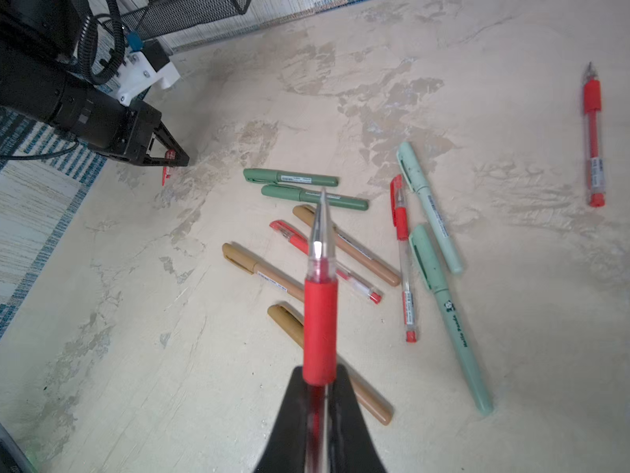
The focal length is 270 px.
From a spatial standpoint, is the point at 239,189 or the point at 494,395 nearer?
the point at 494,395

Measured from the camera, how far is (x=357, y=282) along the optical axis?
9.89 inches

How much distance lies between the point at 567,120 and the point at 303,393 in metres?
0.310

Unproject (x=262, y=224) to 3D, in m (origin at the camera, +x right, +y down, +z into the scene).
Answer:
(-0.064, -0.014, 0.328)

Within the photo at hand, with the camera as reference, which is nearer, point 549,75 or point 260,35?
point 549,75

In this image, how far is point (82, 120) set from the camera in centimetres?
28.7

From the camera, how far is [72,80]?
0.907 ft

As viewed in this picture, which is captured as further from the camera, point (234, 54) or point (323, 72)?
point (234, 54)

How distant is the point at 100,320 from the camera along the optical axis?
0.379m

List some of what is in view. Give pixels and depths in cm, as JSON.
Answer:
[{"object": "red pen", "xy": [319, 306], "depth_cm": 8.8}]

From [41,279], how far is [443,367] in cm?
65.2

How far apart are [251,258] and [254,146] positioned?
0.563ft

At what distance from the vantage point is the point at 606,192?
20.3 centimetres

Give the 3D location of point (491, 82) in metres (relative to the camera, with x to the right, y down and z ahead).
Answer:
(0.187, -0.152, 0.277)

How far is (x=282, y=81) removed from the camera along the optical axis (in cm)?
42.4

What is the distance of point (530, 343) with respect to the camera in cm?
18.9

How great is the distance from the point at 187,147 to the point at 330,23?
0.307m

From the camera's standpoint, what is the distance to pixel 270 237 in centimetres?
31.5
